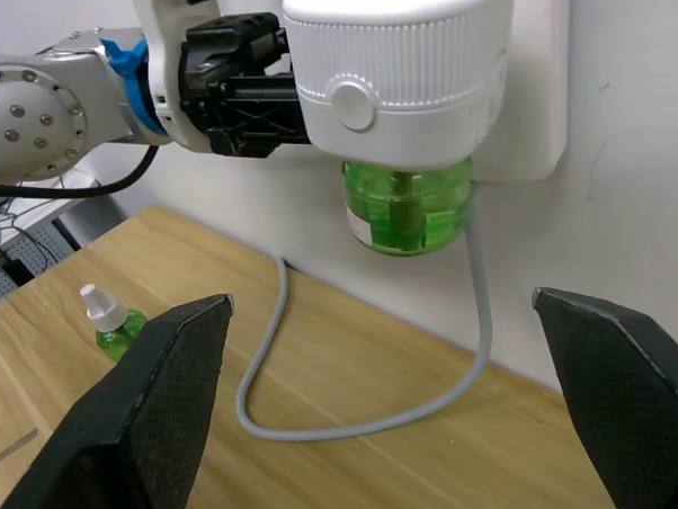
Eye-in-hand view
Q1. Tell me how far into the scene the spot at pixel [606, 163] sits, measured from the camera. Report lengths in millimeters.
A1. Roughly 186 mm from the viewpoint.

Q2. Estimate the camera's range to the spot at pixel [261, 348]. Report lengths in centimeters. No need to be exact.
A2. 36 cm.

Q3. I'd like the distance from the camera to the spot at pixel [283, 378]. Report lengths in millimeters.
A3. About 335 mm.

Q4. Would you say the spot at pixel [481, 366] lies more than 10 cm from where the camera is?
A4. yes

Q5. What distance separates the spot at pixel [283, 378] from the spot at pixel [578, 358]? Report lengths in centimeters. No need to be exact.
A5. About 28 cm.

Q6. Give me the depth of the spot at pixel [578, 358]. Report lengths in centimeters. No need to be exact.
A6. Maybe 8 cm.

